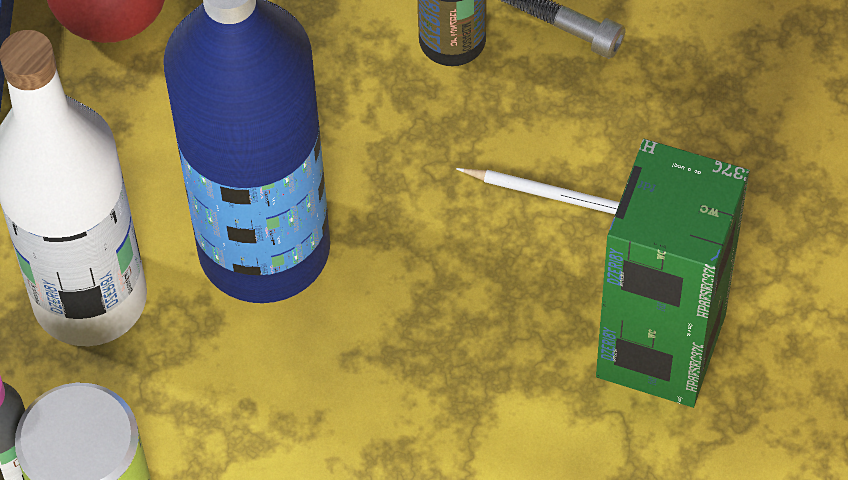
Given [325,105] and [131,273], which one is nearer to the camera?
[131,273]

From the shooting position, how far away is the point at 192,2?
2024mm

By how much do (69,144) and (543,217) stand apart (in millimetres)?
367

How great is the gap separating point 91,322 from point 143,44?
0.762 feet

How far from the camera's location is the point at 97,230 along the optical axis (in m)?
1.78

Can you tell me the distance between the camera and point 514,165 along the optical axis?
6.427 feet

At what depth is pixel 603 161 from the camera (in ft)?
6.43

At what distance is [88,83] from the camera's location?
1995 millimetres

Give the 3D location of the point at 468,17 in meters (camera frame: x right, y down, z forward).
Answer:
(0.030, -0.148, 1.947)

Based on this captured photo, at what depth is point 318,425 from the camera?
1.87 metres

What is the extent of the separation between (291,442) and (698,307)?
288 mm

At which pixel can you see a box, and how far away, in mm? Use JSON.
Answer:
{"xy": [669, 271], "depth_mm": 1724}

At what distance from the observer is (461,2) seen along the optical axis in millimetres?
1927

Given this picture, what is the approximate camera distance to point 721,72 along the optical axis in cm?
199.0

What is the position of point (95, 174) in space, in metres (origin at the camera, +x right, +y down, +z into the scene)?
(-0.195, -0.039, 1.738)

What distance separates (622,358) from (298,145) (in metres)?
0.25

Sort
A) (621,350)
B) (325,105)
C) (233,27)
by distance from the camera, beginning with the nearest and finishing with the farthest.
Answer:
(233,27) → (621,350) → (325,105)

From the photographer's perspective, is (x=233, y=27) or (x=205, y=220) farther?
(x=205, y=220)
